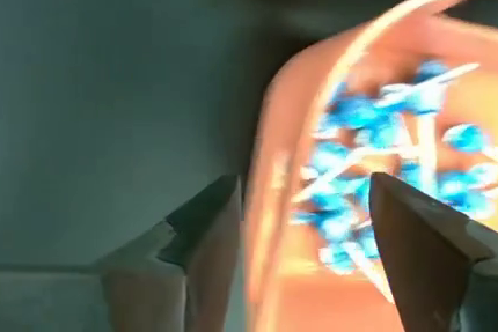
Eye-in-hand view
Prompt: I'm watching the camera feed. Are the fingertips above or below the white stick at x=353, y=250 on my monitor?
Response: above

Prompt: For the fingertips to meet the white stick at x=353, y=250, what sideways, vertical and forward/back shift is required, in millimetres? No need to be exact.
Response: 47 mm to the right; 111 mm down; 110 mm forward

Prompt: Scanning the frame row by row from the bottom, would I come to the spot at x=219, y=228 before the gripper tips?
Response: yes

